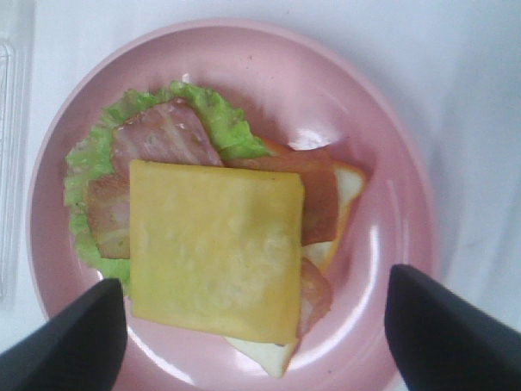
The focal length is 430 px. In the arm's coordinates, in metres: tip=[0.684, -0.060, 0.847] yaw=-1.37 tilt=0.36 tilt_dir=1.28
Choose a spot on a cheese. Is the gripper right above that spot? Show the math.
Cheese: pixel (215, 232)
Going straight down, the gripper lands at: (293, 235)
Gap right in the image ≈ -0.034 m
Gap up in the image ≈ -0.001 m
Image right, in the arm's axes = (cos(yaw), sin(yaw)) = (cos(-1.37), sin(-1.37)) = (0.199, -0.980)
Image up, in the arm's axes = (-sin(yaw), cos(yaw)) = (0.980, 0.199)
Move = gap right × image right + gap up × image up = -0.034 × (0.199, -0.980) + (-0.001) × (0.980, 0.199) = (-0.008, 0.033) m
Goal = tip + move = (0.684, -0.060) + (-0.008, 0.033) = (0.676, -0.027) m
Distance to move = √((-0.008)² + 0.033²) = 0.034 m
Lined up (within 0.02 m)? 0.034 ≥ 0.02, so no
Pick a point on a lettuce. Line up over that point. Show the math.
Lettuce: pixel (228, 131)
Going straight down, the gripper lands at: (293, 235)
Gap right in the image ≈ -0.034 m
Gap up in the image ≈ 0.042 m
Image right, in the arm's axes = (cos(yaw), sin(yaw)) = (cos(-1.37), sin(-1.37)) = (0.199, -0.980)
Image up, in the arm's axes = (-sin(yaw), cos(yaw)) = (0.980, 0.199)
Move = gap right × image right + gap up × image up = -0.034 × (0.199, -0.980) + 0.042 × (0.980, 0.199) = (0.034, 0.042) m
Goal = tip + move = (0.684, -0.060) + (0.034, 0.042) = (0.718, -0.018) m
Distance to move = √(0.034² + 0.042²) = 0.054 m
Lined up already (within 0.02 m)? 0.054 ≥ 0.02, so no
